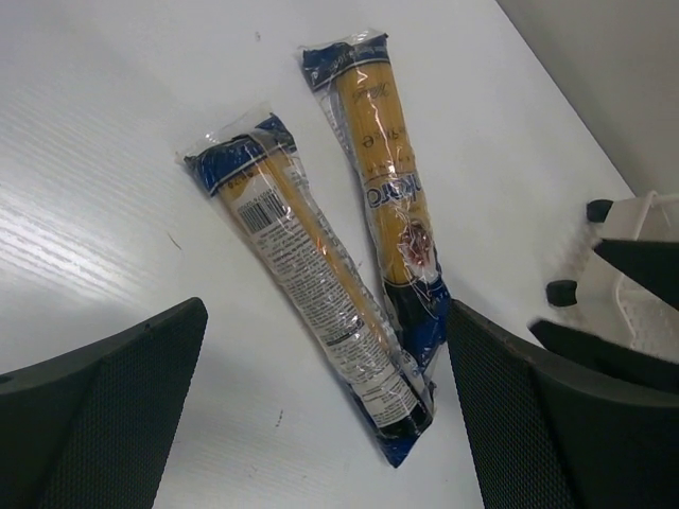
- Quick one: depth of the spot at (416,37) in inches? Number only.
= 16.3
- Can you tell how far the spot at (153,281) is from the camera in inches? Number only.
= 10.2
- Guess how far the spot at (17,71) is from the lens. Measure in inches. Number only.
= 8.9
- Depth to the spot at (49,175), please. Measure in inches. Number only.
= 9.1
- Please identify which of the spot at (551,242) and the spot at (647,367) is nearest the camera.
= spot at (647,367)
